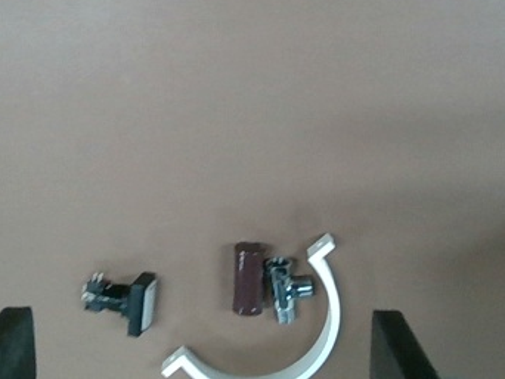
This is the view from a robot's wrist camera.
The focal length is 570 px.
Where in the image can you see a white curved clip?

<270, 373>

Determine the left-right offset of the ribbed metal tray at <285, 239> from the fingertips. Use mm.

Not visible

